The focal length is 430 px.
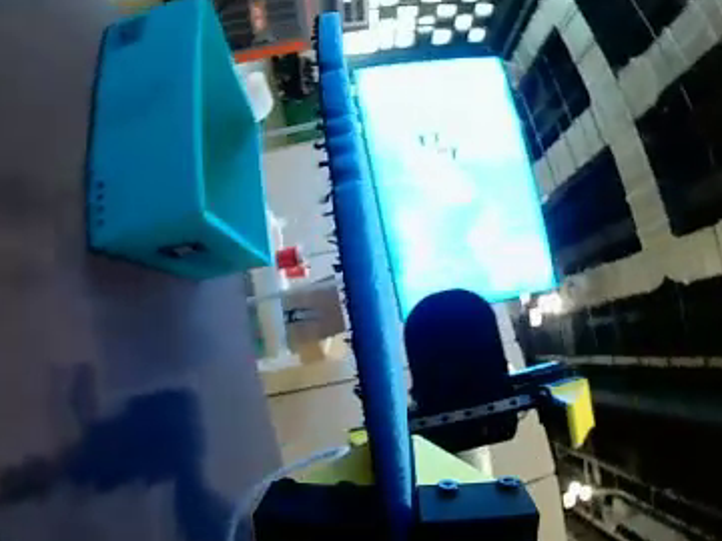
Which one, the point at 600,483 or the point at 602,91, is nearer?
the point at 602,91

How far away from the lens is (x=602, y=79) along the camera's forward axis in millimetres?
4919

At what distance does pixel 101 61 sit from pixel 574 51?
22.270ft

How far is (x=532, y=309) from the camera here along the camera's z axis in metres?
6.966

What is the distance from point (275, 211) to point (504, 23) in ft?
21.896

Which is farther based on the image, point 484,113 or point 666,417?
point 666,417

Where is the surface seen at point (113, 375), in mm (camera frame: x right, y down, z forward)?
(-265, 109, 385)

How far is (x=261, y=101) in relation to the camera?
2.106 metres

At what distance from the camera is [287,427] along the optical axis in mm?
2185

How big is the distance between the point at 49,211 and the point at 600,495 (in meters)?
8.101

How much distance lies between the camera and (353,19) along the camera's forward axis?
2.804m

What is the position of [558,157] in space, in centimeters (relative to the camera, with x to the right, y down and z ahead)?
(321.2, -189.0, 626.5)

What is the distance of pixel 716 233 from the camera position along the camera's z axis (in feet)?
11.728

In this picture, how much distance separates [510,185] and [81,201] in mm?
1519

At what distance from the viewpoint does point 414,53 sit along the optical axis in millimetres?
7188

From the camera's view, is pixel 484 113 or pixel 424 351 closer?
pixel 424 351

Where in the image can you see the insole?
[364, 289]

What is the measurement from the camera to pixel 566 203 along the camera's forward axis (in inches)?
246.64
